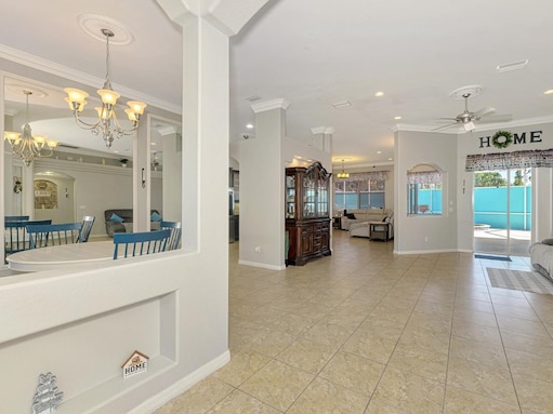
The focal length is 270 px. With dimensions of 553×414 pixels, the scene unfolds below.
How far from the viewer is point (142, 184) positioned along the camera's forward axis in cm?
485

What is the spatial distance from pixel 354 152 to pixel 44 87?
8.06 meters

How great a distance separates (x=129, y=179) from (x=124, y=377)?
10289 mm

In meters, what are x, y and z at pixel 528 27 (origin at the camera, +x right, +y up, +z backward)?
(2.56, 1.82, -2.51)

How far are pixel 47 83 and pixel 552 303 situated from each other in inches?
268

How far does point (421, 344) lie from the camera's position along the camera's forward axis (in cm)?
227

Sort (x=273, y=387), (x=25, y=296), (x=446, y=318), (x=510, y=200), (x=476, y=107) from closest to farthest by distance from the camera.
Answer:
(x=25, y=296) → (x=273, y=387) → (x=446, y=318) → (x=476, y=107) → (x=510, y=200)

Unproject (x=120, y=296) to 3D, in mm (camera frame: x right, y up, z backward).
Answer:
(-840, -491, -1594)

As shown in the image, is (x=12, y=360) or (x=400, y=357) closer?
(x=12, y=360)

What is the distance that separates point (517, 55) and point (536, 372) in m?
3.41

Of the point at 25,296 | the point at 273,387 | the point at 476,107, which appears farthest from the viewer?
the point at 476,107

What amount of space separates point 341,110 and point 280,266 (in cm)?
317

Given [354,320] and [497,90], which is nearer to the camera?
[354,320]

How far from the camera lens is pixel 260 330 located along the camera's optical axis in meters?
2.66

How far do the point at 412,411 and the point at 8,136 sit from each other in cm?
600

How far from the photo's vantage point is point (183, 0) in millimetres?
1920

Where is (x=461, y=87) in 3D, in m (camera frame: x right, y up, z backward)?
(2.83, 1.83, -3.89)

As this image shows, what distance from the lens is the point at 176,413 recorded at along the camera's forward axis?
1.67 metres

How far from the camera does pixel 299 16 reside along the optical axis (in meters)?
2.57

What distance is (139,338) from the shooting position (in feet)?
6.12

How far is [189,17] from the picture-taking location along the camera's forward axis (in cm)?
200

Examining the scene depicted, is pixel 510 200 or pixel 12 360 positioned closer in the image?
pixel 12 360

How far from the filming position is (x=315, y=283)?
13.5 ft
